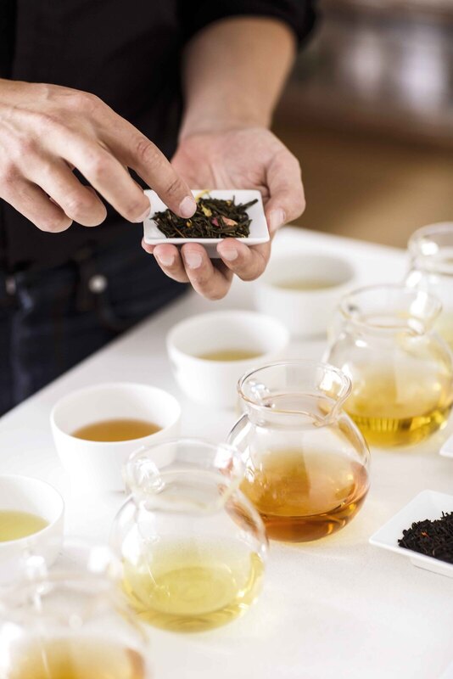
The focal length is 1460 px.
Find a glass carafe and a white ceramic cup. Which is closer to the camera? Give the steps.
Glass carafe: pixel (189, 535), depth ≈ 86.8 cm
White ceramic cup: pixel (104, 407), depth ≈ 104.9 cm
Compare the depths: 86.8 < 104.9
Closer to the camera: glass carafe
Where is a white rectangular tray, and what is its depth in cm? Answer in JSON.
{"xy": [211, 243], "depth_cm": 101.2}
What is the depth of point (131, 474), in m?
0.868
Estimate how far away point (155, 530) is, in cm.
86.8
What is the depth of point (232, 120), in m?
1.227
